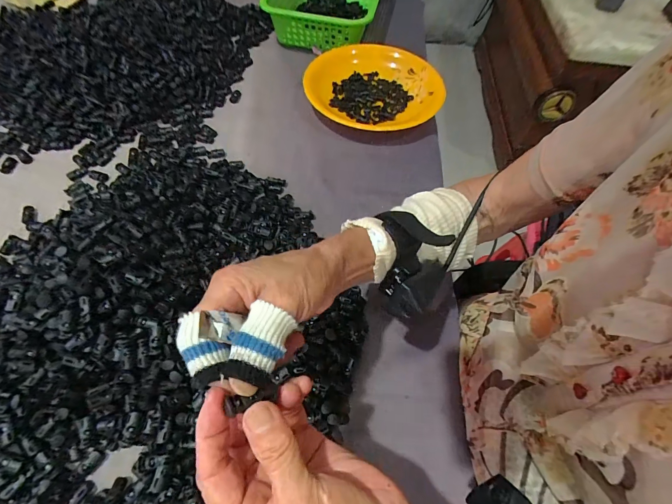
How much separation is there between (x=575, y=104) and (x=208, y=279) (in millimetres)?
1183

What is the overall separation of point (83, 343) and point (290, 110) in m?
0.466

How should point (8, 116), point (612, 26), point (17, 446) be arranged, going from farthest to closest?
1. point (612, 26)
2. point (8, 116)
3. point (17, 446)

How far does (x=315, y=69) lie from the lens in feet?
1.944

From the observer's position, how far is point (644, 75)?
0.198 meters

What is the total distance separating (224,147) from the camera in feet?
1.698

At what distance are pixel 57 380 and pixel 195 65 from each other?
1.734 ft

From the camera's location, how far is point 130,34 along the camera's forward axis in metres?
0.585

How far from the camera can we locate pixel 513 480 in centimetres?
28.9

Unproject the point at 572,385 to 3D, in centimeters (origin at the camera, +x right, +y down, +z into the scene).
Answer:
(18.2, 10.3, 25.1)

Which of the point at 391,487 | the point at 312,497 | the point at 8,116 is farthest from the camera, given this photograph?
the point at 8,116

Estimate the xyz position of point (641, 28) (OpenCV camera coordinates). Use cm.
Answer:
(82.0, -60.0, 87.4)

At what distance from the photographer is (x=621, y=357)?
207mm

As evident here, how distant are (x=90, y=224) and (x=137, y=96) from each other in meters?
0.290

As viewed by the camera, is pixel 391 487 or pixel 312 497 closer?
pixel 312 497

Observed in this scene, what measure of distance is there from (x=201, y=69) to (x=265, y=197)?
1.060ft

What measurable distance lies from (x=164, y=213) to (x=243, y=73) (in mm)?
369

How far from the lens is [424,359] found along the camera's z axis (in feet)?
1.212

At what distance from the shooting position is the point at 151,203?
1.354ft

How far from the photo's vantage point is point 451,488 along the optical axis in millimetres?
308

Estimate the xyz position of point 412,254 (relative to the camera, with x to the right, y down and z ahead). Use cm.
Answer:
(6.8, 0.2, 28.8)

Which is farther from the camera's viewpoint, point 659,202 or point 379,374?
point 379,374
